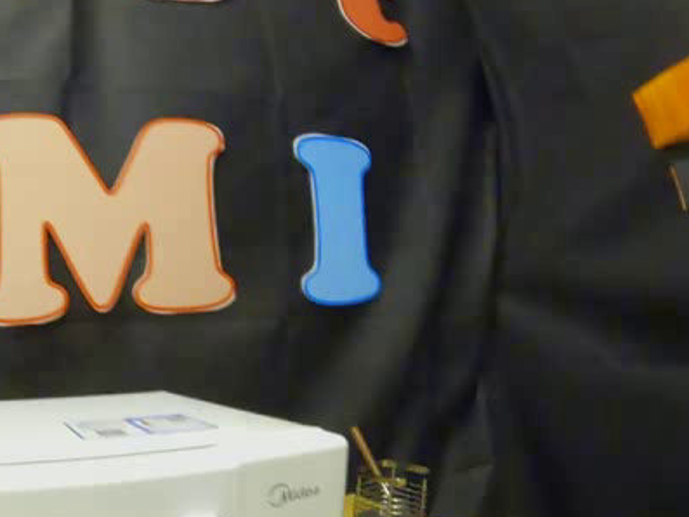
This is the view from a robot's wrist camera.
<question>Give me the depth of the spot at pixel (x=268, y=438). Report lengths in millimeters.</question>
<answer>Around 294 millimeters.</answer>
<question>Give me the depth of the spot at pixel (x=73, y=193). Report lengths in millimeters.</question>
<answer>Around 625 millimeters.</answer>
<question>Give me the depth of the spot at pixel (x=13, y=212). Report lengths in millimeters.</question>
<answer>Around 577 millimeters.</answer>
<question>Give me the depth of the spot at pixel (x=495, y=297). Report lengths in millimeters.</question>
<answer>Around 1053 millimeters.</answer>
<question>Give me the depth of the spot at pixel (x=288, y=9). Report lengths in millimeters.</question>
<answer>Around 931 millimeters.</answer>
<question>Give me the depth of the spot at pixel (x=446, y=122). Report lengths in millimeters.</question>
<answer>Around 1042 millimeters.</answer>
